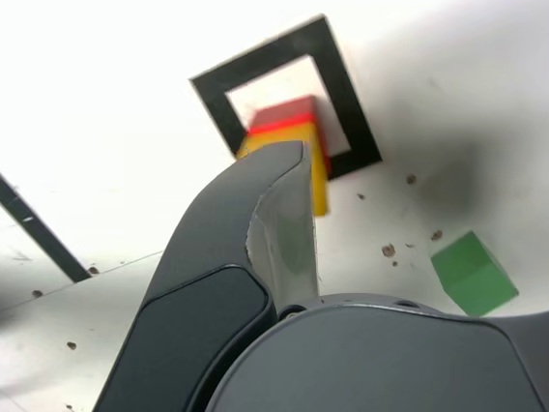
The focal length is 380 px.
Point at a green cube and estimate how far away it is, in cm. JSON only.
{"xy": [471, 276], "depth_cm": 27.1}
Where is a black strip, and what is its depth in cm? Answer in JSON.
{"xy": [15, 206], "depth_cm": 29.7}
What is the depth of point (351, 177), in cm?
27.8
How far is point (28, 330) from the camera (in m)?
0.358
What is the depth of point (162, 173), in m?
0.281
